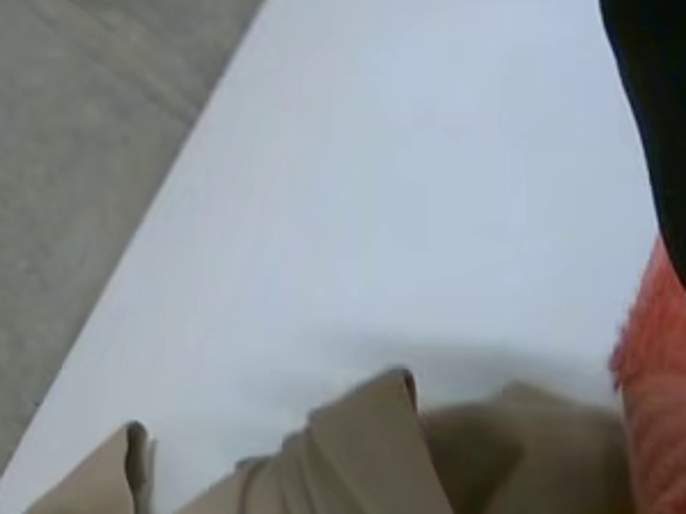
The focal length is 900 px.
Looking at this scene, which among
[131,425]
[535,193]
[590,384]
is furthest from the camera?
[131,425]

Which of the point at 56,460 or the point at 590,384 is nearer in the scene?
the point at 590,384

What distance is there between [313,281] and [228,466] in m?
0.086

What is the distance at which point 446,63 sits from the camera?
0.407 metres

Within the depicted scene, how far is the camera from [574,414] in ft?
0.765

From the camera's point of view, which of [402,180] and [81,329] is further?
[81,329]

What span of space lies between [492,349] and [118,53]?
15.77 inches

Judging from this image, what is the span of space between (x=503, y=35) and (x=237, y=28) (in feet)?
1.016

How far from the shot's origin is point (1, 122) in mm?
548

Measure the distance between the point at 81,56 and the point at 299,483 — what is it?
45.1cm

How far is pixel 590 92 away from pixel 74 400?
34.3 centimetres

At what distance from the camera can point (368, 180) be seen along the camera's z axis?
1.310ft

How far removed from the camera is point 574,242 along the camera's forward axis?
28.9 cm

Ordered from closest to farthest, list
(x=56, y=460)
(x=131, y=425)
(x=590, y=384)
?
(x=590, y=384) < (x=131, y=425) < (x=56, y=460)

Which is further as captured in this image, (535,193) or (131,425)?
(131,425)

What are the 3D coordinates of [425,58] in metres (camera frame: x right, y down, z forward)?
(0.037, -0.091, 0.423)

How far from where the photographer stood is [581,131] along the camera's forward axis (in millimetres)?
315

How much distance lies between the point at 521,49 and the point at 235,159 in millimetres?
212

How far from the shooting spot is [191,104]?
628 mm

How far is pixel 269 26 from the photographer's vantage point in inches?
24.24

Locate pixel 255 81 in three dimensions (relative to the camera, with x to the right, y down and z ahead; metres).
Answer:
(-0.057, -0.114, 0.582)

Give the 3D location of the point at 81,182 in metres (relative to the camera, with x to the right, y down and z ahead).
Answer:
(-0.173, -0.050, 0.581)

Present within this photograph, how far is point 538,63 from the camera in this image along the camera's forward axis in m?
0.355
